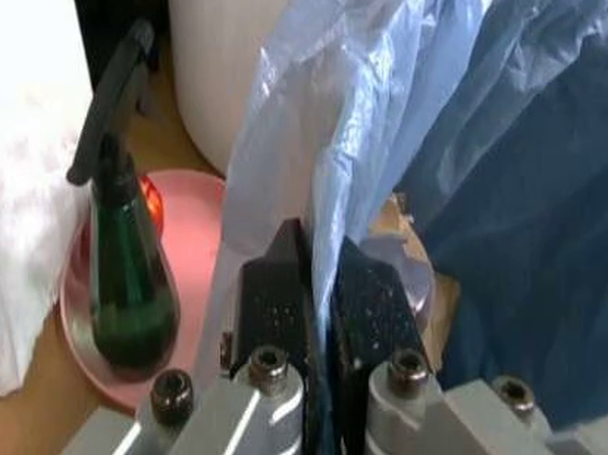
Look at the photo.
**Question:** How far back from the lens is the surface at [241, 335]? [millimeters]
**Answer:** 97 millimeters

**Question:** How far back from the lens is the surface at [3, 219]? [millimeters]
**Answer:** 360 millimeters

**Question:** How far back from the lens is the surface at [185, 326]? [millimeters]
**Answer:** 463 millimeters

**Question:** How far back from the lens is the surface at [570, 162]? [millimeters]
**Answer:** 224 millimeters

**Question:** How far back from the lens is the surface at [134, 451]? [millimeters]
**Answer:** 76 millimeters

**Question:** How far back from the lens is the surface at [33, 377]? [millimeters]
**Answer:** 418 millimeters

